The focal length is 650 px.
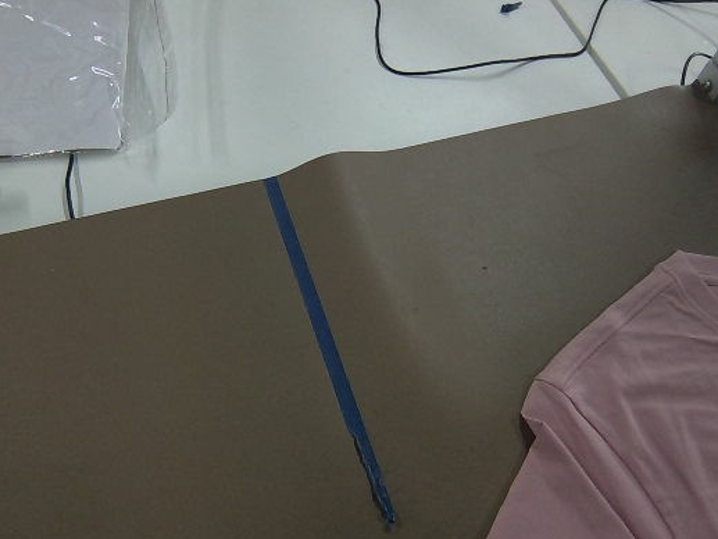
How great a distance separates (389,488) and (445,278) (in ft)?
0.481

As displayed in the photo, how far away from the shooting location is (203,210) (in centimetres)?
45.3

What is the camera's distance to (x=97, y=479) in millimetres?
352

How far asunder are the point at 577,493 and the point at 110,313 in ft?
0.992

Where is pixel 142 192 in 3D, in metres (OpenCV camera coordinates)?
(-0.198, -0.071, 0.587)

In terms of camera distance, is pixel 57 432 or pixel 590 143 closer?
pixel 57 432

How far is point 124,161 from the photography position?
0.604m

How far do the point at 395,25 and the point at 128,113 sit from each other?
0.311m

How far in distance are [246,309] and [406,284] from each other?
0.107 m

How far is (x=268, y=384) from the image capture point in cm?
39.0

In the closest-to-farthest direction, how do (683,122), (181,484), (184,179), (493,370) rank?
(181,484), (493,370), (683,122), (184,179)

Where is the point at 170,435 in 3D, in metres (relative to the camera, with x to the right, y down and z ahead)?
(-0.110, 0.097, 0.369)

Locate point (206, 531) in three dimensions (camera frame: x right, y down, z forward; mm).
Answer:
(-83, 142, 343)

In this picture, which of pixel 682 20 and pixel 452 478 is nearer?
pixel 452 478

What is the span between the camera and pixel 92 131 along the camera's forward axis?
61.4 cm

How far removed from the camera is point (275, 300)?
421mm

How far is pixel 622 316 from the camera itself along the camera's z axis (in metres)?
0.434

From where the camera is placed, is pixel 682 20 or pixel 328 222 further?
pixel 682 20

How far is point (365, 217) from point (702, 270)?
0.775ft

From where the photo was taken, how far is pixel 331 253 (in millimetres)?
443

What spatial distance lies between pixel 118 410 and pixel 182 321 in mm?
67

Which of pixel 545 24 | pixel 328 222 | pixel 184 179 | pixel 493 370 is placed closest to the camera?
pixel 493 370

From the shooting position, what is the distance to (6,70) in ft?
2.109
